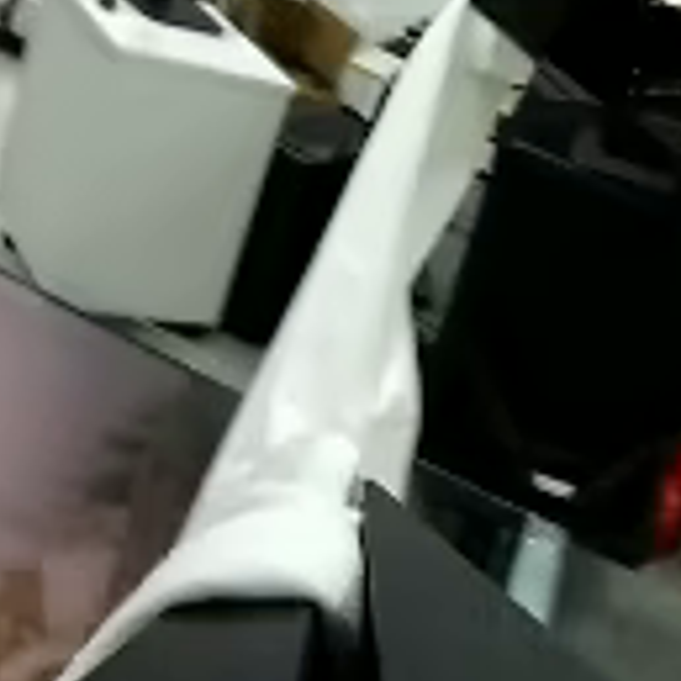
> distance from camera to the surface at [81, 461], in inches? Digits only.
42.7
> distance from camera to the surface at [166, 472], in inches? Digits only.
43.9
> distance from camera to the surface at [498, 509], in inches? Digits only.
51.2
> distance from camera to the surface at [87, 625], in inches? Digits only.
36.3
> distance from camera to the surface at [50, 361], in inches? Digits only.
47.2
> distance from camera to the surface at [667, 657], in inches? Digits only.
46.7
